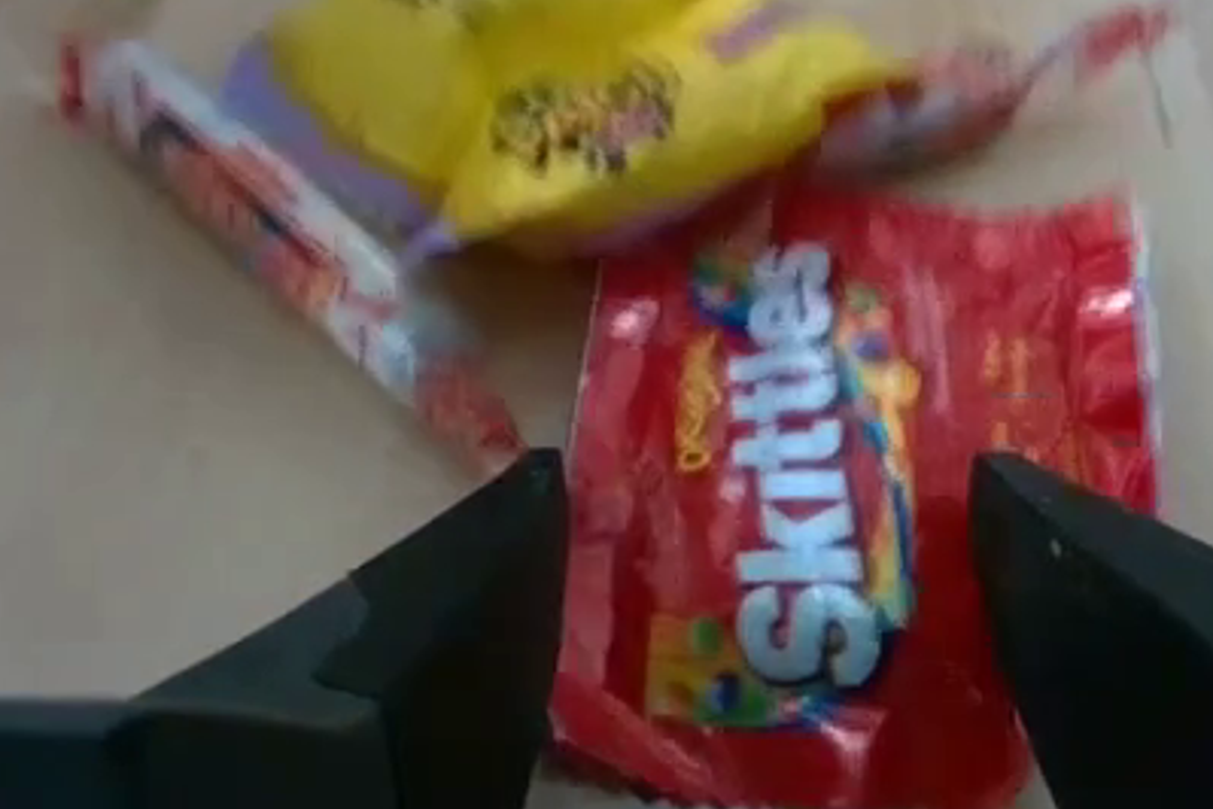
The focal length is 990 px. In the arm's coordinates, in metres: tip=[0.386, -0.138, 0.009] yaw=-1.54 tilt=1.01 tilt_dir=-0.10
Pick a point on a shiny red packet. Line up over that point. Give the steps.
Shiny red packet: pixel (874, 497)
Spot straight below the gripper: (774, 493)
Offset right in the picture ~ 0.011 m
Offset up in the picture ~ 0.001 m
Picture right, in the arm's axes = (cos(yaw), sin(yaw)) = (cos(-1.54), sin(-1.54)) = (0.031, -1.000)
Picture up, in the arm's axes = (-sin(yaw), cos(yaw)) = (1.000, 0.031)
Move = offset right * picture right + offset up * picture up = 0.011 * (0.031, -1.000) + 0.001 * (1.000, 0.031) = (0.001, -0.011) m
Goal = tip + move = (0.386, -0.138) + (0.001, -0.011) = (0.387, -0.149) m
Length of the move = sqrt(0.001**2 + (-0.011)**2) = 0.011 m
Lined up before moving (within 0.02 m)? 0.011 < 0.02, so yes
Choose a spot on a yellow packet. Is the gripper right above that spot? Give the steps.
Yellow packet: pixel (570, 71)
Spot straight below the gripper: (774, 493)
Offset right in the picture ~ -0.028 m
Offset up in the picture ~ 0.047 m
Picture right, in the arm's axes = (cos(yaw), sin(yaw)) = (cos(-1.54), sin(-1.54)) = (0.031, -1.000)
Picture up, in the arm's axes = (-sin(yaw), cos(yaw)) = (1.000, 0.031)
Move = offset right * picture right + offset up * picture up = -0.028 * (0.031, -1.000) + 0.047 * (1.000, 0.031) = (0.046, 0.029) m
Goal = tip + move = (0.386, -0.138) + (0.046, 0.029) = (0.432, -0.109) m
Length of the move = sqrt(0.046**2 + 0.029**2) = 0.054 m
Lined up (within 0.02 m)? 0.054 >= 0.02, so no
